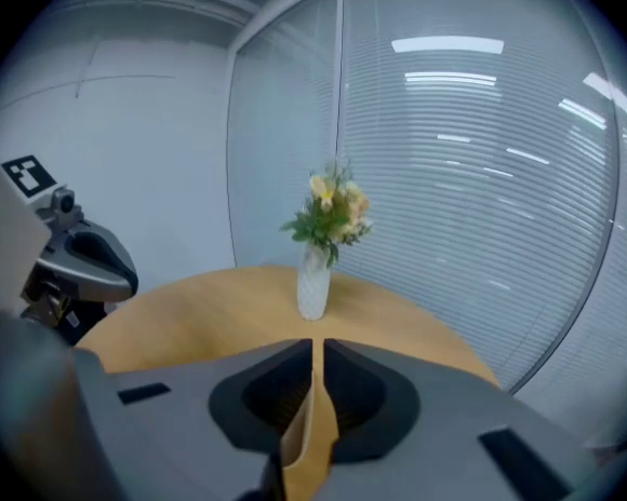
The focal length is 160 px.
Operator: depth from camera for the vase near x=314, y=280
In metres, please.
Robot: 0.342
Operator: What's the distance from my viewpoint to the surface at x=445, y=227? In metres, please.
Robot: 0.443
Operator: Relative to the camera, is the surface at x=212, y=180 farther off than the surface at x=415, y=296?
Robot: yes
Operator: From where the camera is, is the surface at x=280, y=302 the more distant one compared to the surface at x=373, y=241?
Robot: no
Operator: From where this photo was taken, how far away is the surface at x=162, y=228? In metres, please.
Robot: 1.032
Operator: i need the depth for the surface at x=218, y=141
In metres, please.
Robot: 1.132
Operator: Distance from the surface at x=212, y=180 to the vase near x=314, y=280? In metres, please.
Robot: 1.372
